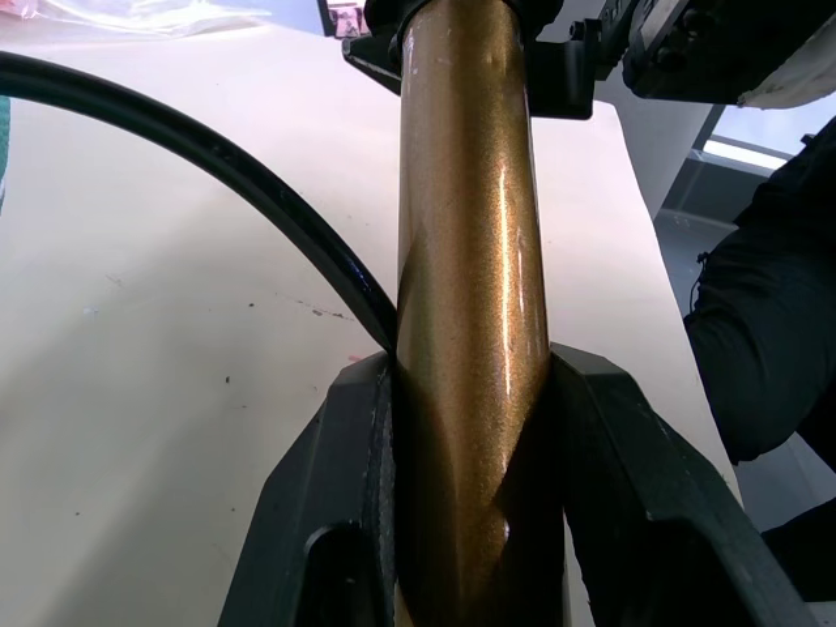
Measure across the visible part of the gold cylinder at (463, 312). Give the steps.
Actual span ≈ 2.5 cm
Edges: (399, 312), (545, 314)
Apparent span = √((545 − 399)² + (314 − 312)²) = 146 px
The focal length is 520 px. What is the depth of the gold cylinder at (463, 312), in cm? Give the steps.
Depth = focal length × actual span / apparent span = 520 × 2.5 / 146 = 8.9 cm
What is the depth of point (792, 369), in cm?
50.0
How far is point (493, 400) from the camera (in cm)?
7.7
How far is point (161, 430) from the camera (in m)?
0.151
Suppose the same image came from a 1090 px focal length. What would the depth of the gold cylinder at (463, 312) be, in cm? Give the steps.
Depth = focal length × actual span / apparent span = 1090 × 2.5 / 146 = 18.7 cm
